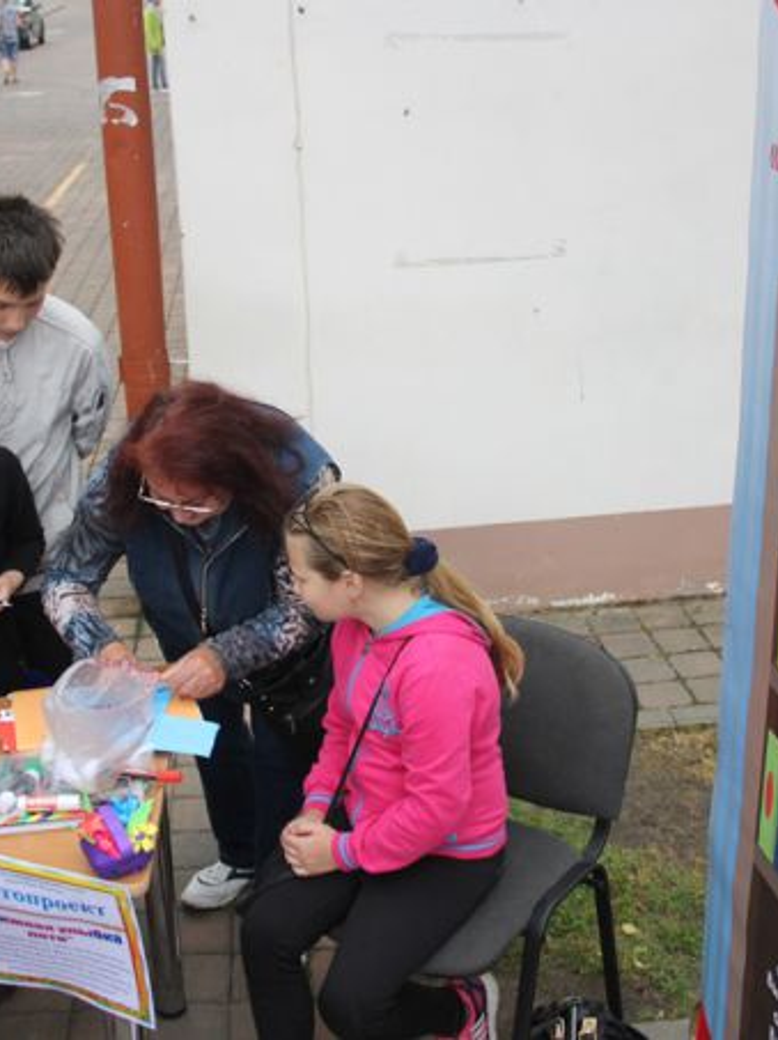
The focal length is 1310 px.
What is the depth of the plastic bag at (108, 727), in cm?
280.7
